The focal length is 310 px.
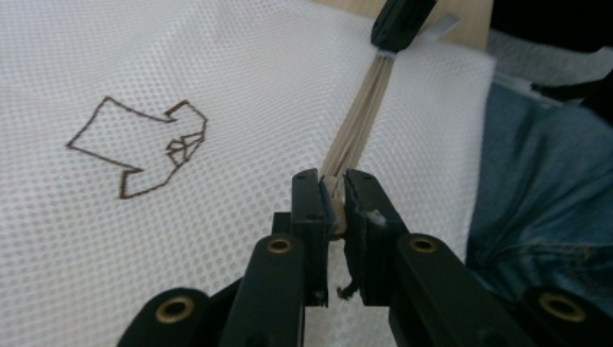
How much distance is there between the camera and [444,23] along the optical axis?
220mm

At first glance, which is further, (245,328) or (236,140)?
(236,140)

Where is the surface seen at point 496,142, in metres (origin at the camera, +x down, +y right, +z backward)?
(-0.028, 0.167, -0.274)

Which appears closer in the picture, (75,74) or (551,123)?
(75,74)

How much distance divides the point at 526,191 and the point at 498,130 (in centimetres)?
5.8

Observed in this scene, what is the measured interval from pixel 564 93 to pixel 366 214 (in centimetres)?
154.6

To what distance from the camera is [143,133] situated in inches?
6.57

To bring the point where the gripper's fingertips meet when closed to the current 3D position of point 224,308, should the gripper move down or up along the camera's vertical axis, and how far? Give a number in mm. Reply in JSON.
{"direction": "down", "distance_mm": 20}

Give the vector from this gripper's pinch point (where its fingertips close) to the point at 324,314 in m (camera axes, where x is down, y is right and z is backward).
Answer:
(0.041, -0.003, 0.006)

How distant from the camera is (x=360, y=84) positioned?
0.20m

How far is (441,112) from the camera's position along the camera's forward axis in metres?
0.19

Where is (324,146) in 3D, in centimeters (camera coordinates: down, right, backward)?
(-1.5, 1.0, -17.3)

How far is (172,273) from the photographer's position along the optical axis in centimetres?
13.6

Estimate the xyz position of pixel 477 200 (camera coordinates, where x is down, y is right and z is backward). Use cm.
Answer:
(2.3, 14.9, -27.1)

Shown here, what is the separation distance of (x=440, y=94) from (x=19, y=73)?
0.804ft

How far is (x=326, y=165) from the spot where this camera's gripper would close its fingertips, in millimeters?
54

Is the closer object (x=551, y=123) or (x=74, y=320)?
(x=74, y=320)

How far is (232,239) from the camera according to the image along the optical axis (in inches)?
5.74

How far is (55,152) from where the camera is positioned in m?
0.15

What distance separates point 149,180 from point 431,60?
186 millimetres

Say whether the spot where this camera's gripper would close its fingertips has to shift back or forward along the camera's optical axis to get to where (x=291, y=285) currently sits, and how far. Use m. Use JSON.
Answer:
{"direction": "back", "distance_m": 0.054}

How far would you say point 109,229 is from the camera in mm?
142

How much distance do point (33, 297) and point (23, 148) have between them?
73 mm

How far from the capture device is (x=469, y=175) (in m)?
0.18

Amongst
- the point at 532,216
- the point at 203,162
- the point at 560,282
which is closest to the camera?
the point at 203,162

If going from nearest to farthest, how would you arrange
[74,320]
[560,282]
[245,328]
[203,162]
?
[245,328], [74,320], [203,162], [560,282]

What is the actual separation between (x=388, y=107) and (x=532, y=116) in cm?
17.7
